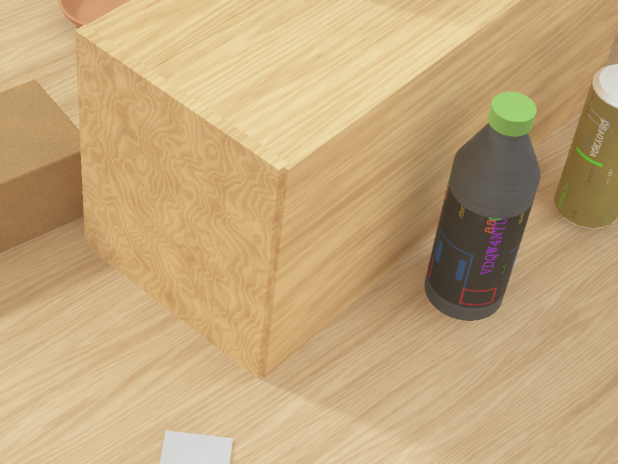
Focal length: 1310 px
Give me the depth of the bottle at column 485, row 213.
Options: 63 cm | 89 cm

89 cm

what's the real distance the bottle at column 485, row 213 to pixel column 605, row 35
Options: 29 cm | 137 cm | 301 cm | 63 cm

29 cm

Please tell me the depth of pixel column 42, row 246 as seen from the camera.
Options: 99 cm | 57 cm | 33 cm | 19 cm

99 cm

What's the depth of pixel column 539, row 190 in this frame?
Options: 108 cm | 162 cm

108 cm

Tell me how far into the scene pixel column 149, row 226 sits, measured from the camera.
Options: 91 cm | 138 cm | 210 cm | 60 cm

91 cm

Which is nearer to the camera, would you say: pixel column 605, row 35 or pixel column 461, row 187?
Options: pixel column 461, row 187 | pixel column 605, row 35

pixel column 461, row 187

Checking: how far is pixel column 42, row 246 from pixel column 461, row 187?
Options: 21 cm | 32 cm

32 cm

